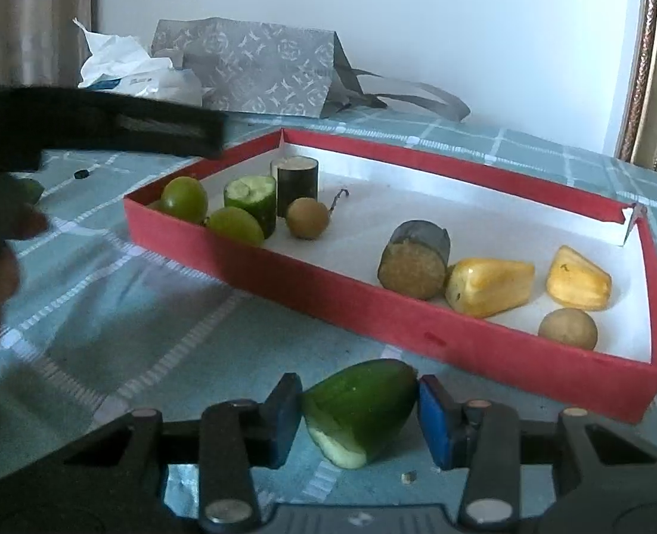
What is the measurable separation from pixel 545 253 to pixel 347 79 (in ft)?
1.377

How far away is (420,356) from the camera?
0.656 feet

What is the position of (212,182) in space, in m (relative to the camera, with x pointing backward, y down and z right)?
(-0.338, -0.067, -0.091)

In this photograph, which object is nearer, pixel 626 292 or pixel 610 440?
pixel 610 440

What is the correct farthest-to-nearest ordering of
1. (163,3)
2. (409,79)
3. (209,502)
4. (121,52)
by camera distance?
(163,3), (409,79), (121,52), (209,502)

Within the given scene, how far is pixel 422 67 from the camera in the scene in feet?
2.462

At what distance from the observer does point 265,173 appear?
38.8 cm

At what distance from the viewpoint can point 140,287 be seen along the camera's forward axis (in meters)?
0.244

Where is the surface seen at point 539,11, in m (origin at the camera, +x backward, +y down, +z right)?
(-0.612, -0.446, 0.356)

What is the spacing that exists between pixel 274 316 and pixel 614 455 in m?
0.179

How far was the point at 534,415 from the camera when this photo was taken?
0.168 m

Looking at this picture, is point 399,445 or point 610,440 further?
point 399,445

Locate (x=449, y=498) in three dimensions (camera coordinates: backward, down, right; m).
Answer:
(-0.138, 0.082, 0.042)

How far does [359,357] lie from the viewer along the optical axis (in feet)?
0.661

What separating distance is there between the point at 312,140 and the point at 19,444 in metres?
0.336

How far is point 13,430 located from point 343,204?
0.266 m

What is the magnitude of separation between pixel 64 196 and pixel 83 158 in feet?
0.362

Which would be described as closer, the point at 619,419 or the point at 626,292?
the point at 619,419

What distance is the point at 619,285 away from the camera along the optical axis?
0.245m

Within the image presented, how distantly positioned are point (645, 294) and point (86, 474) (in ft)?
0.891

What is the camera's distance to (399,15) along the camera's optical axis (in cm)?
72.0

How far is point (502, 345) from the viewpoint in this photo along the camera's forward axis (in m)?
0.171

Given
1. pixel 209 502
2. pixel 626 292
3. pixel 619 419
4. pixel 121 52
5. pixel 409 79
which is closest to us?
pixel 209 502
